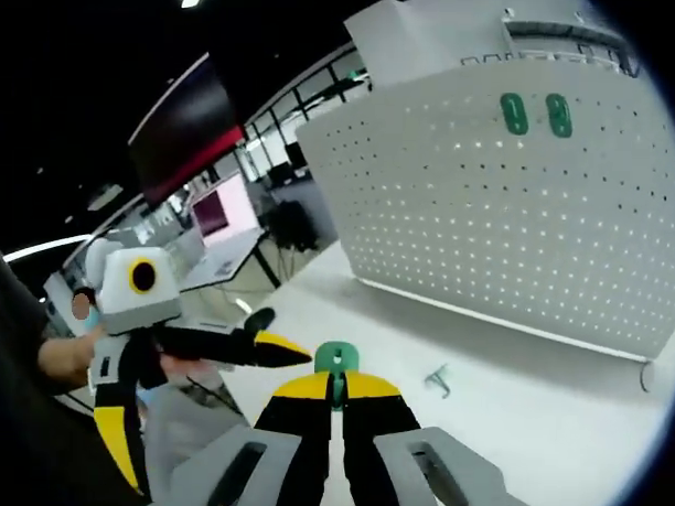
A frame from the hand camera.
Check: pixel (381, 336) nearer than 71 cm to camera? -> yes
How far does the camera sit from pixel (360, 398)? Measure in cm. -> Estimated at 7.7 cm.
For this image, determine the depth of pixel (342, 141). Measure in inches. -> 13.6 in, roughly.
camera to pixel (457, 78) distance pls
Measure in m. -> About 0.172 m from the camera.
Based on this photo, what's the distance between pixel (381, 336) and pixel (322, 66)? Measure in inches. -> The distance is about 168.9 in.
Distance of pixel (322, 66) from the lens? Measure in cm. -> Pixel (322, 66) sits about 305.7 cm away.
